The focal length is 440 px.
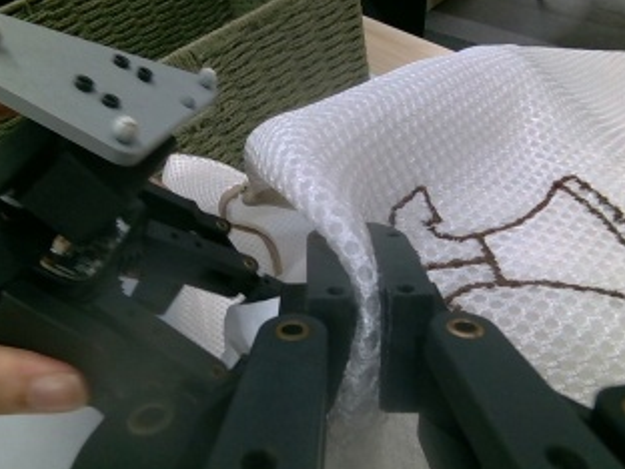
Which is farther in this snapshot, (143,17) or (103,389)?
(143,17)

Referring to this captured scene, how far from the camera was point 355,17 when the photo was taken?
14.30 inches

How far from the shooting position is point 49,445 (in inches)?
10.42

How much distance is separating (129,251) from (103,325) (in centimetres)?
3.6

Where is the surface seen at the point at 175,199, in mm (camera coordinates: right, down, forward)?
(-60, -15, 190)

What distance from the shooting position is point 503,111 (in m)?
0.200

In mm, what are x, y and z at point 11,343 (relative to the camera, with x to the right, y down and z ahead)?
(-89, 32, 128)

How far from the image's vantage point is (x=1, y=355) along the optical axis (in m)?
0.124

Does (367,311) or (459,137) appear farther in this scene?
(459,137)

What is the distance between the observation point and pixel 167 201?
0.186 meters

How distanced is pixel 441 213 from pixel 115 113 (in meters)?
0.127

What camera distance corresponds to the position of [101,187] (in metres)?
0.127

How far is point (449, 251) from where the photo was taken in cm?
17.4

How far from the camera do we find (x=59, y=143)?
120 millimetres

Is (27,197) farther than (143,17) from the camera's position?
No

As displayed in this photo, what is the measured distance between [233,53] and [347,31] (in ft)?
0.352

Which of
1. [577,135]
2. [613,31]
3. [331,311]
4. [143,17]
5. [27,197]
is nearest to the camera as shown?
[331,311]

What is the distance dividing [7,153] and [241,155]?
252 millimetres

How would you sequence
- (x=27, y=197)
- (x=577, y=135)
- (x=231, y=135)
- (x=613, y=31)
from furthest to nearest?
(x=613, y=31)
(x=231, y=135)
(x=577, y=135)
(x=27, y=197)

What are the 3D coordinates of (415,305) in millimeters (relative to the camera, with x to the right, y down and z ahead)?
(19, 13, 80)

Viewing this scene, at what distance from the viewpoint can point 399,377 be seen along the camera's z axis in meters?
0.083

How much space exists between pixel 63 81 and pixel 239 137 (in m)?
0.239
